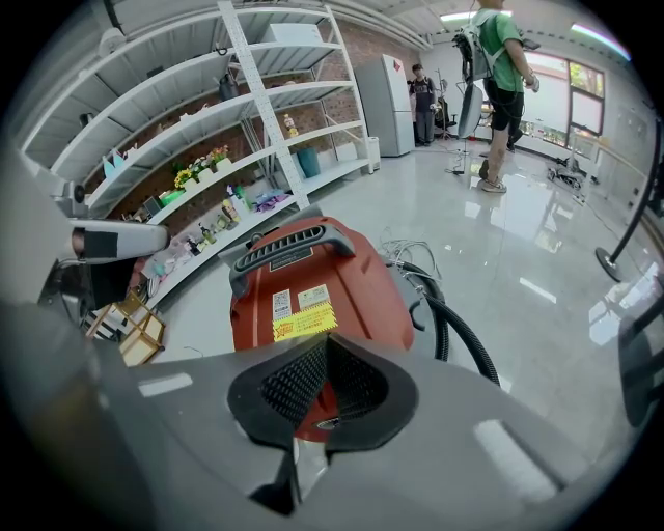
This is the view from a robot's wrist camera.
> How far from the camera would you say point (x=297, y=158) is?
Around 53.1 inches.
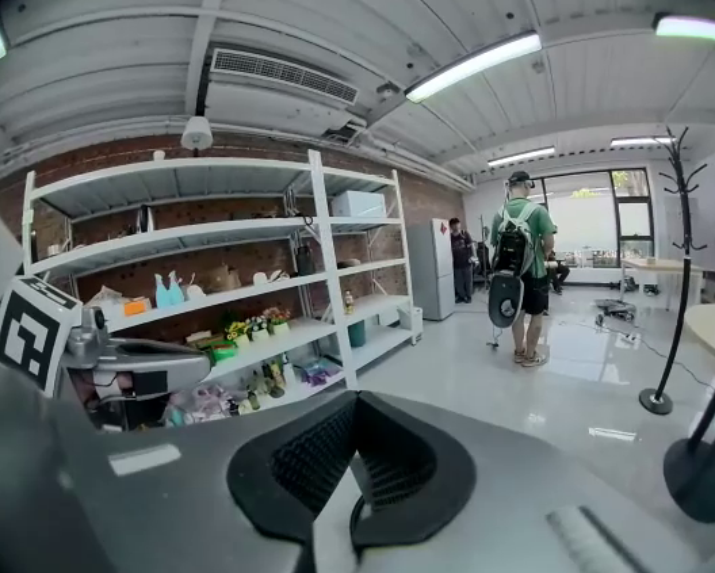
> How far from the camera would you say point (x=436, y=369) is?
Around 67.0 inches.
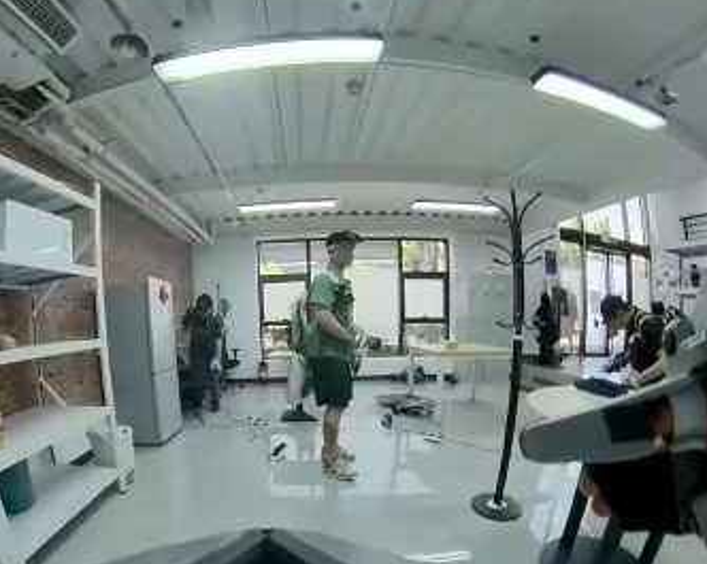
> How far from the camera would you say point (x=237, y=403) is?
Around 145.6 inches.
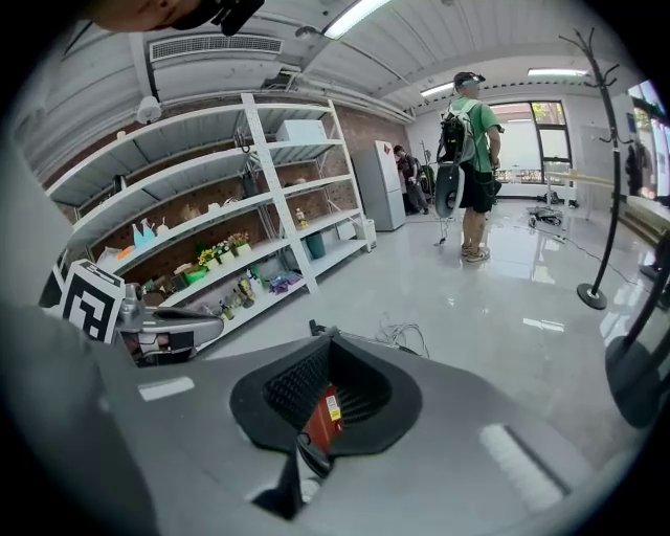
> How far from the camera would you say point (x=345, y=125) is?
Around 92.0 inches.
